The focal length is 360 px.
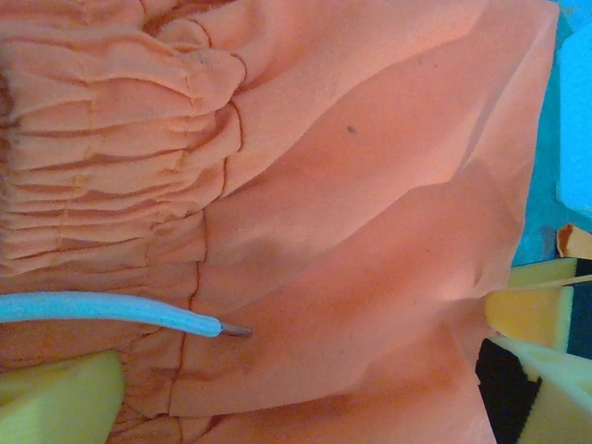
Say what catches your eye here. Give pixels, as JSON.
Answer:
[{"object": "gathered waistband", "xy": [103, 166]}, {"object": "pale drawstring", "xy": [112, 310]}]

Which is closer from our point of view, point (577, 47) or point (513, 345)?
point (513, 345)

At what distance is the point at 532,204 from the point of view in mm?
359

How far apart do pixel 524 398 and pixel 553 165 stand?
40.7 centimetres

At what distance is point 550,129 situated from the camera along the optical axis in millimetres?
391

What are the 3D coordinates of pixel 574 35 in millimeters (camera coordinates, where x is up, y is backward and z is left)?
(220, -424, -332)

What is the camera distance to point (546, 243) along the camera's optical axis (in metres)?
0.373

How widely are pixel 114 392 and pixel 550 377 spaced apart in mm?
98

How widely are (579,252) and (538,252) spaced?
0.070m

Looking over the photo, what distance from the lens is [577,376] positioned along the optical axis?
70 mm

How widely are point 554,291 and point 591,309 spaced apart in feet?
0.042

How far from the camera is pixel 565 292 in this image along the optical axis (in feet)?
0.481

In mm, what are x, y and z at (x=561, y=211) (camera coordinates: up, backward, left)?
(13, -400, -300)

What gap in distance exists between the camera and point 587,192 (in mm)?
413

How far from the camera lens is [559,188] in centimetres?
39.4

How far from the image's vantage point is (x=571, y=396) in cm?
6.3

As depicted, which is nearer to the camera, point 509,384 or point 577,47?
point 509,384
